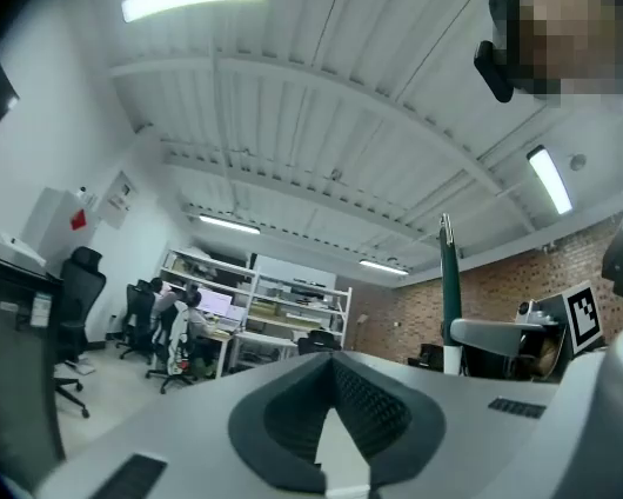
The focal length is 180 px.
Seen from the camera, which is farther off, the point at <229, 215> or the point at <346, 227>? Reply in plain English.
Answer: The point at <229, 215>.
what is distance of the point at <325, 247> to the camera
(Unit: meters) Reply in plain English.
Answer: Maybe 6.37 m.
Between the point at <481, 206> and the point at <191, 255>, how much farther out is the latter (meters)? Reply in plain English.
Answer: The gap is 3.17 m.
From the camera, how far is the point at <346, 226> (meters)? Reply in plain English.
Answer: Close to 5.16 m.
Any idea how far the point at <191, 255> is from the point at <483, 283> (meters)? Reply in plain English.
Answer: I'd say 9.41 m.
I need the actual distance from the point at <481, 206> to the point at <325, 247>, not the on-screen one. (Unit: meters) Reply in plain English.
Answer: About 4.88 m, straight-line.
